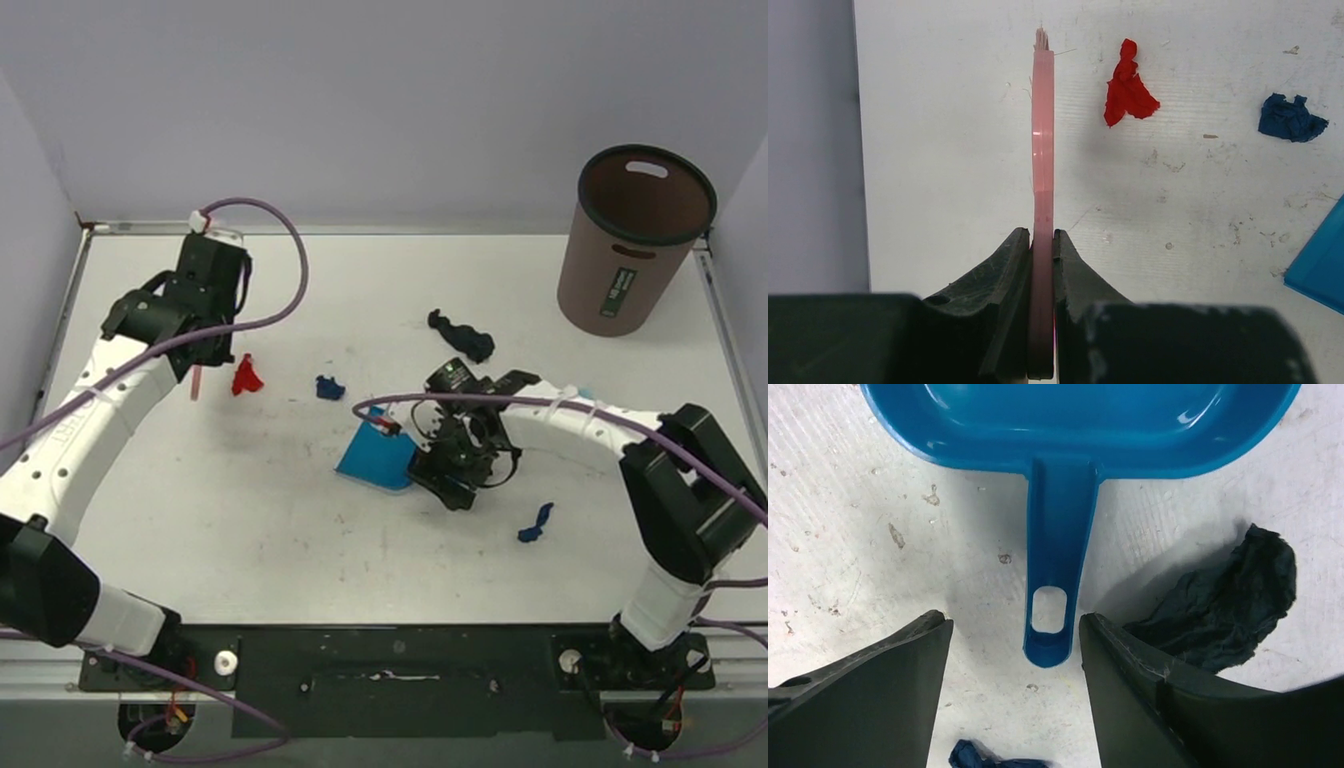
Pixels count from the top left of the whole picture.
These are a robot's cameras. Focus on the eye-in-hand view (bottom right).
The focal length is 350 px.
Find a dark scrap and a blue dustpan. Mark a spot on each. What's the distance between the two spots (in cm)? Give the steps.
Dark scrap: at (1228, 605), depth ≈ 13.7 cm
Blue dustpan: at (1056, 545), depth ≈ 12.8 cm
Difference across the image ≈ 7.3 cm
Depth difference = 13.7 - 12.8 = 0.9 cm
Total distance = √(difference across the image² + depth difference²) = √(7.3² + 0.9²) = 7.4 cm
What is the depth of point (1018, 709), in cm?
19.4
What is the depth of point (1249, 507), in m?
0.128
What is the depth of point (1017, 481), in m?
0.128
